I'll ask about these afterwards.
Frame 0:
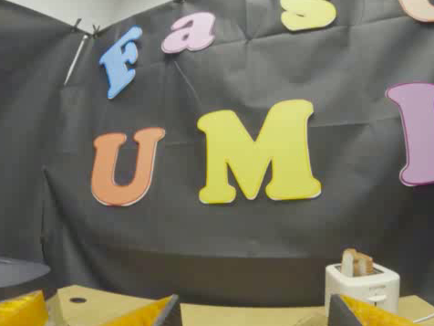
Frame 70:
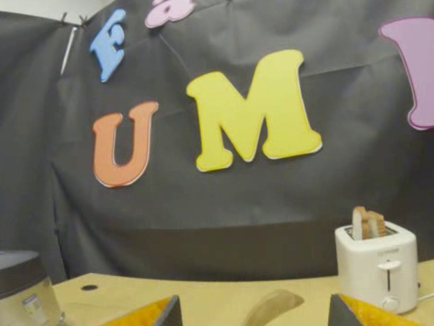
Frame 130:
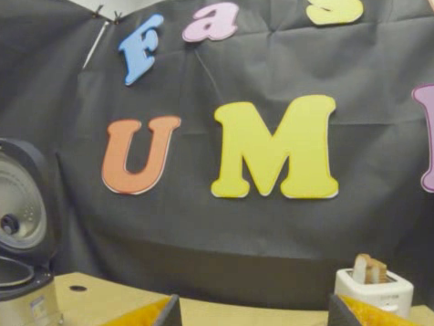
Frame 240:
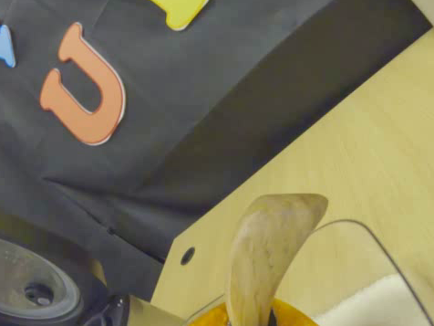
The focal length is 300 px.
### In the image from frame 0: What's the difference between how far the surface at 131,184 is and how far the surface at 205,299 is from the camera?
20.5 centimetres

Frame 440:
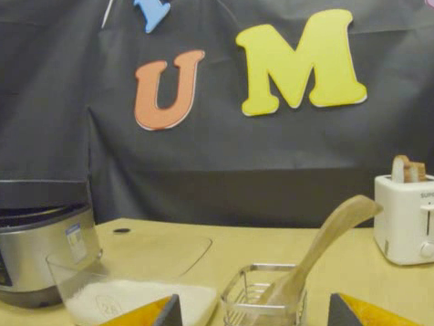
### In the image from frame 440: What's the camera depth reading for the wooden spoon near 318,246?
23.8 centimetres

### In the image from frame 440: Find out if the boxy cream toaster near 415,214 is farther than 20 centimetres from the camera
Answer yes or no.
yes

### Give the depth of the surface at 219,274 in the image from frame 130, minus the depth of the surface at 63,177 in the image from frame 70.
-43.9 centimetres

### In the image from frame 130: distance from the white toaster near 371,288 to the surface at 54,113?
143.6 centimetres

